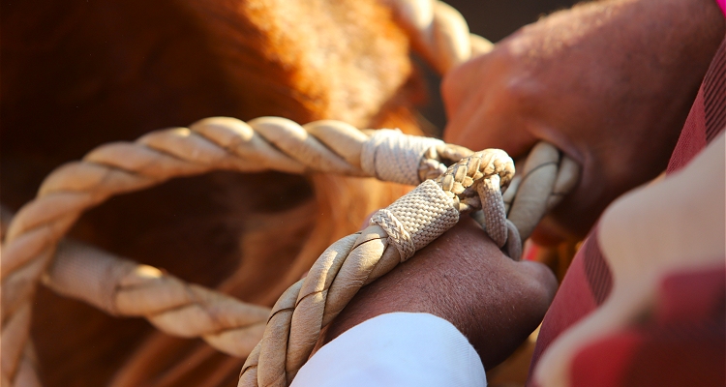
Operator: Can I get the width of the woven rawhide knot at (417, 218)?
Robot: About 2.2 cm across.
